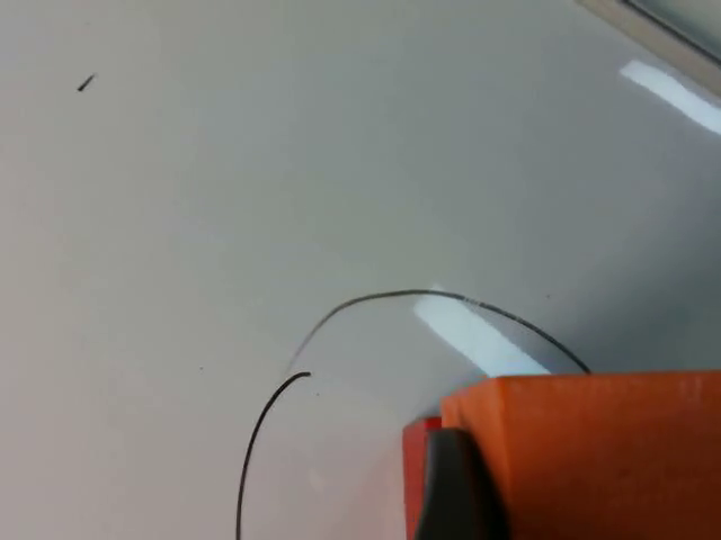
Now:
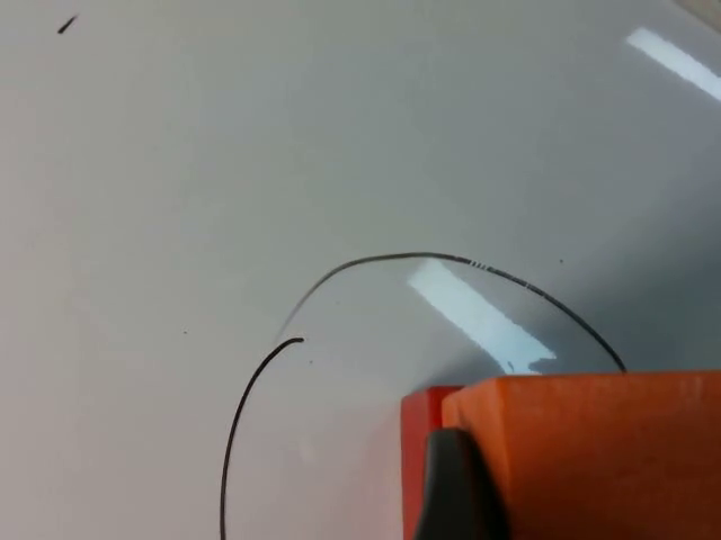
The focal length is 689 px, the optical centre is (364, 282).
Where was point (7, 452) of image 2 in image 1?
[39, 484]
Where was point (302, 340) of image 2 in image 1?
[309, 374]
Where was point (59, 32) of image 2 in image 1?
[78, 89]
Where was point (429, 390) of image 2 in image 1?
[428, 420]
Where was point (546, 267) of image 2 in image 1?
[535, 300]
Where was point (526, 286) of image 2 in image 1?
[517, 320]
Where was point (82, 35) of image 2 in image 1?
[101, 94]
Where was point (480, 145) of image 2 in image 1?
[471, 187]
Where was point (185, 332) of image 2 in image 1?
[201, 368]
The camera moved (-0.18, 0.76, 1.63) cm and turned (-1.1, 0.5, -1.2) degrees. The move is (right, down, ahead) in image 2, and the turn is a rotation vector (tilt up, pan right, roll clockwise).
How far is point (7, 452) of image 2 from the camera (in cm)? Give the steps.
Same point in image 1: (39, 484)
Lens distortion: small
Without the rotation = (39, 484) rotated by (1.1, -0.5, 1.2) degrees = (29, 464)
Shift in x = 29 − 7 = 22 px
Pixels from centre = 29 − 364 = -335 px
Depth = (focal length × move right − pixels from centre × move ahead) ÷ shift = (689 × (-0.18) − (-335) × 1.63) ÷ 22 = (-124.02 − (-546.05)) ÷ 22 = 422.03 ÷ 22 = 19.2 cm
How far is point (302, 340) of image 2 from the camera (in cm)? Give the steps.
Same point in image 1: (309, 374)
Lens distortion: small
Without the rotation = (309, 374) rotated by (1.1, -0.5, 1.2) degrees = (301, 359)
Shift in y = 359 − 340 = 19 px
Pixels from centre = 359 − 282 = 77 px
Depth = (focal length × move down − pixels from centre × move ahead) ÷ shift = (689 × 0.76 − 77 × 1.63) ÷ 19 = (523.64 − 125.51) ÷ 19 = 398.13 ÷ 19 = 21.0 cm
